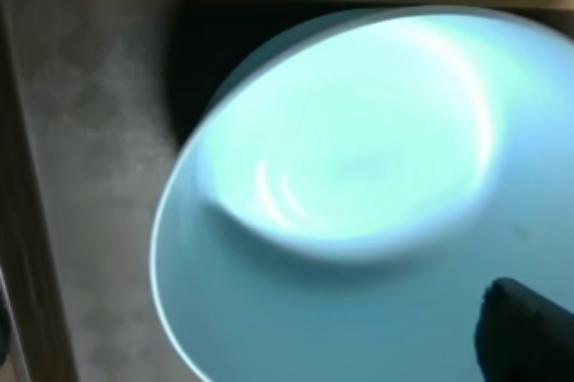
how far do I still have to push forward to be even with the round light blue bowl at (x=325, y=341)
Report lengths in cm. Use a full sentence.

In the pointing direction, the distance still to close between the jaws and the round light blue bowl at (x=325, y=341) is 5.0 centimeters.

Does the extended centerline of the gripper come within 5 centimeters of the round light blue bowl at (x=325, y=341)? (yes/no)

no

